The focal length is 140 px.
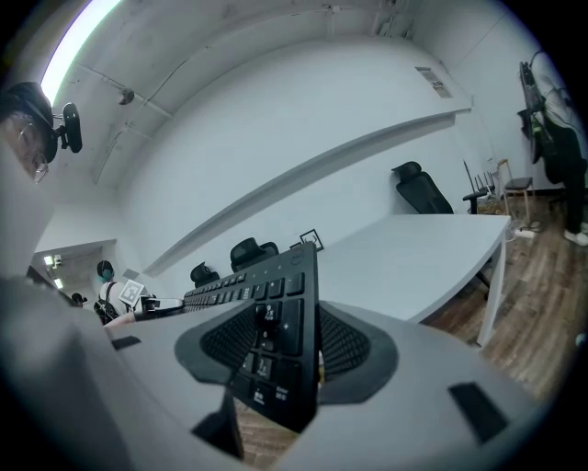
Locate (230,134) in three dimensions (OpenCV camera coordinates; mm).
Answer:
(-414, -669, 773)

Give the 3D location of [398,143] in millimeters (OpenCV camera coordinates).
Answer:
(804, -686, 781)

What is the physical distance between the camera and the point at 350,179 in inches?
34.84

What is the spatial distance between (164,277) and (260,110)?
1.659 m

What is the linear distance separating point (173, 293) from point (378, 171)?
208.5cm

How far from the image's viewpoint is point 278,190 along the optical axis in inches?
36.27

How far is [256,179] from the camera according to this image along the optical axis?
35.75 inches

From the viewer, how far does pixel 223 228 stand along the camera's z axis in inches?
38.64

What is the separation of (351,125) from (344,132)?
0.293 ft

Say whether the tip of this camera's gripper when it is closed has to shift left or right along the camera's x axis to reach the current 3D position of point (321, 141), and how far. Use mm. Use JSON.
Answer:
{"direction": "right", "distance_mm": 212}

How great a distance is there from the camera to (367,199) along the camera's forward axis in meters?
0.868

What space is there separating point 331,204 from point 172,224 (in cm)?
128.6

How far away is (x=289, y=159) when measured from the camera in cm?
88.2

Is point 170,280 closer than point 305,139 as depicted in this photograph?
No

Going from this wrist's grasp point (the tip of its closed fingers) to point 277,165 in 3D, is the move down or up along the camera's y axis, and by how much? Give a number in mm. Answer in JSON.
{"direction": "up", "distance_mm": 525}

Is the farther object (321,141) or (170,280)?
(170,280)

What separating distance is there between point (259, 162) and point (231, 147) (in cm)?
21.6

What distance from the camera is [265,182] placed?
889 mm

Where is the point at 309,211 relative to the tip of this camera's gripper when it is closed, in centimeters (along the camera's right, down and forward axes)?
(12.6, -21.0, 82.7)

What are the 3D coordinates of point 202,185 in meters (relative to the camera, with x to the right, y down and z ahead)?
(-0.638, -0.349, 0.865)

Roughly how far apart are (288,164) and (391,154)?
76.2 cm

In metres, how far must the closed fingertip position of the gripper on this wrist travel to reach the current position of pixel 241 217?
0.943

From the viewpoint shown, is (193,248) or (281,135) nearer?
(281,135)

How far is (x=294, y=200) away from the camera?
3.063 feet

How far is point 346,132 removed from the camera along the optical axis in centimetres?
82.8
